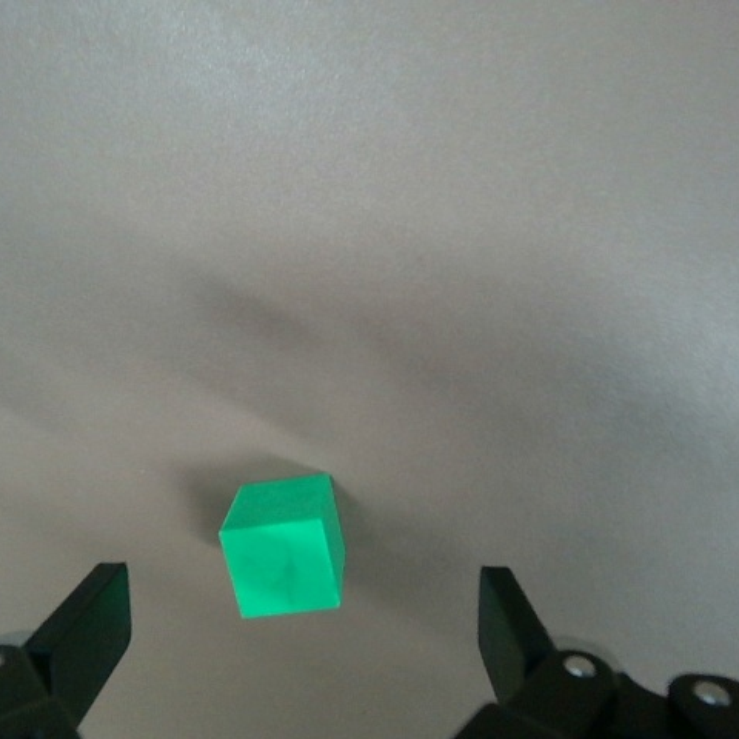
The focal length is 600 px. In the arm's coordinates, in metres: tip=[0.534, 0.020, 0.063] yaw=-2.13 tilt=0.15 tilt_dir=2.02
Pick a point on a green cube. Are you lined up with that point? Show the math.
Green cube: at (285, 547)
Where the gripper would land: (312, 556)
Error right in the picture: about -0.008 m
Error up in the picture: about 0.003 m
Picture right, in the arm's axes = (cos(yaw), sin(yaw)) = (cos(-2.13), sin(-2.13)) = (-0.531, -0.848)
Picture up, in the arm's axes = (-sin(yaw), cos(yaw)) = (0.848, -0.531)
Move = error right * picture right + error up * picture up = -0.008 * (-0.531, -0.848) + 0.003 * (0.848, -0.531) = (0.007, 0.005) m
Goal = tip + move = (0.534, 0.020) + (0.007, 0.005) = (0.541, 0.025) m
Distance to move = sqrt(0.007^2 + 0.005^2) = 0.009 m
Lined up (within 0.02 m)? 0.009 < 0.02, so yes
